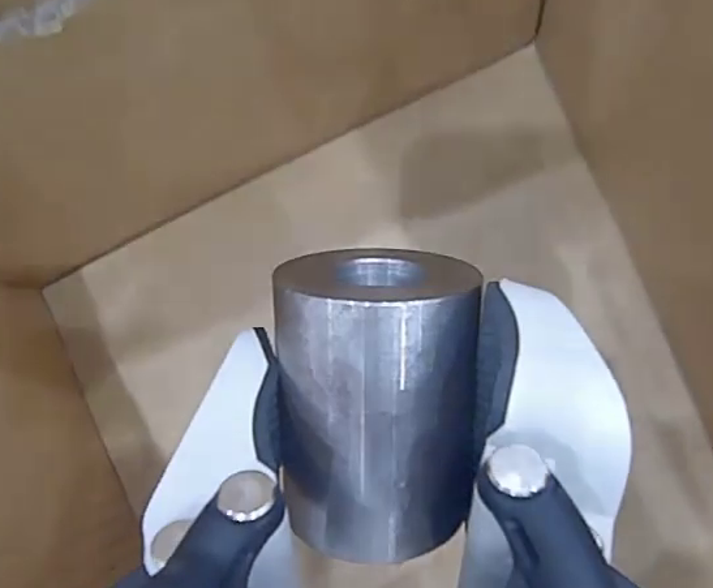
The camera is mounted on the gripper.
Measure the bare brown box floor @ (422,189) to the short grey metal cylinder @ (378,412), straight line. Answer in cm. Approximately 14.6 cm.
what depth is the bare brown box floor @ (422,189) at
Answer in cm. Depth: 23.7 cm.
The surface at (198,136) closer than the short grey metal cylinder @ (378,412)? no
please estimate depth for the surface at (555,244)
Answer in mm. It's roughly 227 mm from the lens.
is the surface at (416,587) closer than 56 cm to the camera yes
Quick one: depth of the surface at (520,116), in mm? It's about 230 mm away.
